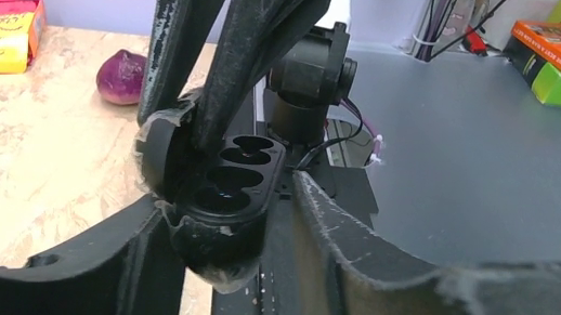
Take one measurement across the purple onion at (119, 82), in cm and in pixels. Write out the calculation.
Real span ≈ 6.5 cm
Endpoints: (117, 104), (123, 50)
Apparent span = √((123 - 117)² + (104 - 50)²) = 54 px
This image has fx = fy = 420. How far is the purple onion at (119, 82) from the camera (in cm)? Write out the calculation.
Depth = focal length × real span / apparent span = 420 × 6.5 / 54 = 50.6 cm
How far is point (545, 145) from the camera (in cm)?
57.3
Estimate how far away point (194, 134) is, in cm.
11.9
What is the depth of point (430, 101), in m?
0.627
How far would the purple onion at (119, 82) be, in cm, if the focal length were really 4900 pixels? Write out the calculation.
Depth = focal length × real span / apparent span = 4900 × 6.5 / 54 = 589.8 cm
